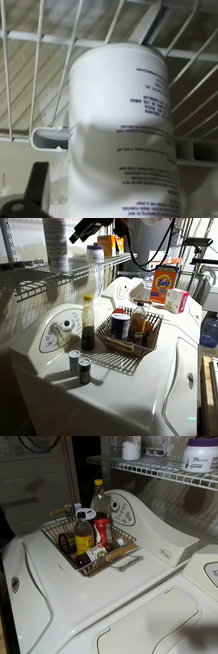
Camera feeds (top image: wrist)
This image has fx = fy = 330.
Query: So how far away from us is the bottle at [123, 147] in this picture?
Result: 0.215 m.
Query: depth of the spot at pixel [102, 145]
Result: 0.218 m.
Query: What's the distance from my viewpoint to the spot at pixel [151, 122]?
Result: 0.229 m.
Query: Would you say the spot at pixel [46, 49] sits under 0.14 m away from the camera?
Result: No.
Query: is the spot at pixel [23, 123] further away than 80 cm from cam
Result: No.
